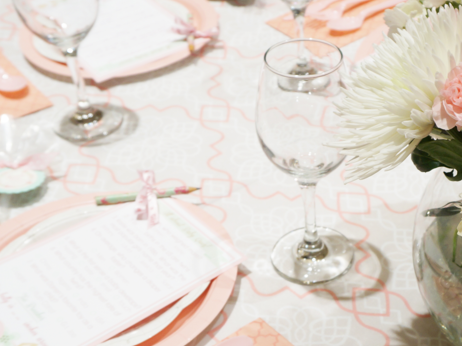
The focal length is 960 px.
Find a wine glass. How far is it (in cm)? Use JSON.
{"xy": [304, 153], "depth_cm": 75.1}
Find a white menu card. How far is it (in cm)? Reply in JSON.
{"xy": [80, 288], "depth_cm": 78.0}
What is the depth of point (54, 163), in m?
0.922
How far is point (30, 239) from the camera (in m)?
0.825
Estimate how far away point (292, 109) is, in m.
0.724
